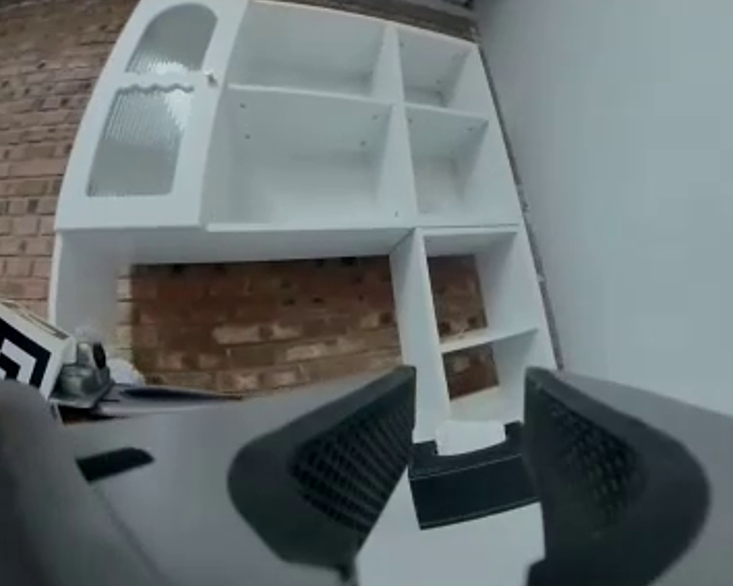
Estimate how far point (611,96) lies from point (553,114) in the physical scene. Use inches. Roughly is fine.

Approximately 10 inches.

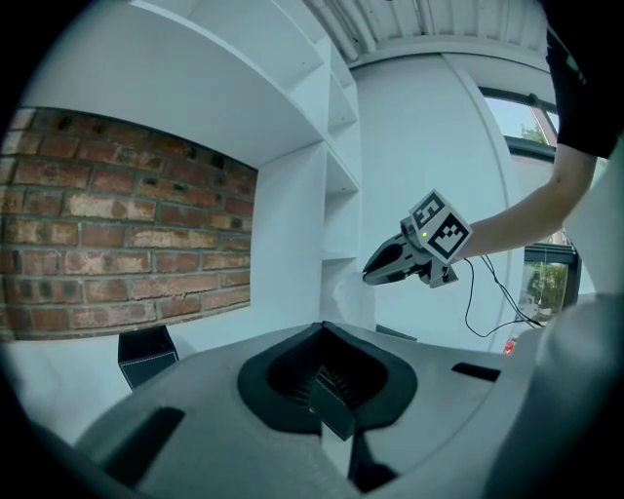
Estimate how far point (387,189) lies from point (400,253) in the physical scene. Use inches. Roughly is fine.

Approximately 26 inches.

